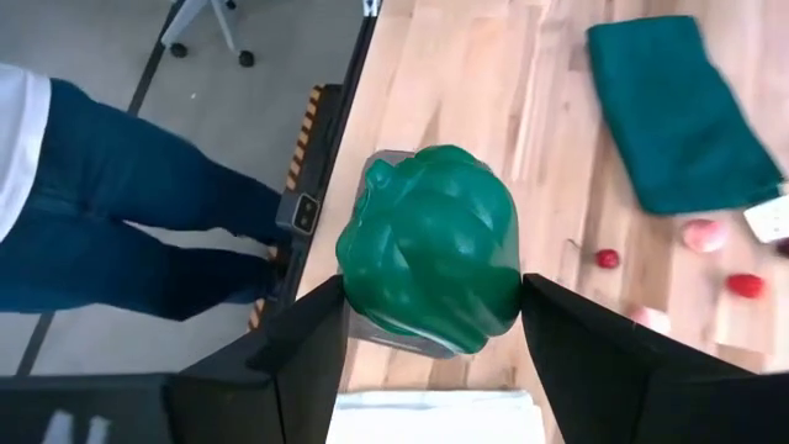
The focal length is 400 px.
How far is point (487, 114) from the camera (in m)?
0.504
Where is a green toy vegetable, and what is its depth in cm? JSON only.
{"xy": [429, 253], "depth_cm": 8.7}
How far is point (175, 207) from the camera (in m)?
0.796
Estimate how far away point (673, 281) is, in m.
0.404
